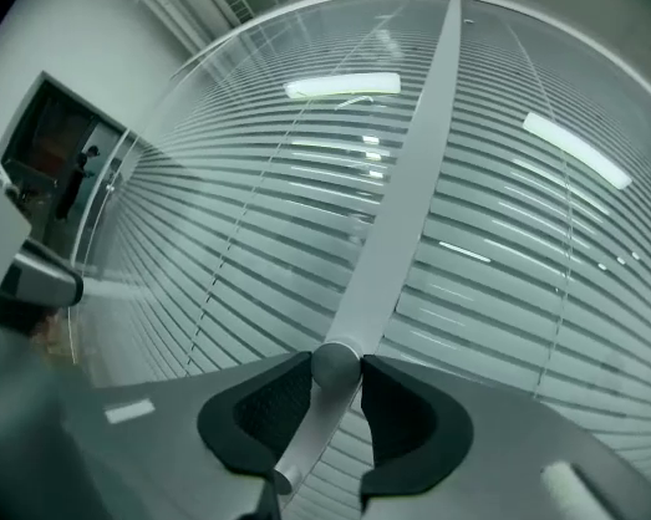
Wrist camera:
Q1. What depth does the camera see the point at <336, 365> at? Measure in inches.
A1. 3.9 inches

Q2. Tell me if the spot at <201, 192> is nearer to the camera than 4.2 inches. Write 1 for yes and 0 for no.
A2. 0

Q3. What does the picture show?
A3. A gripper with two dark fingertips is in front of glass panels with horizontal blinds and a pale post between them, with bright light reflections on the glass.

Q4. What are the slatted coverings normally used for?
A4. They are used to block or adjust the light coming through a window.

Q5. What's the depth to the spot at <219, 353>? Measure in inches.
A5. 7.1 inches

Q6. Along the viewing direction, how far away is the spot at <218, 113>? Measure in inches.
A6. 13.3 inches

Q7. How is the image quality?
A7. Wide-angle distortion, slightly soft, with a greenish tint.

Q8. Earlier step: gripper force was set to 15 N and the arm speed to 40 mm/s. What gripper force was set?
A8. 15 N

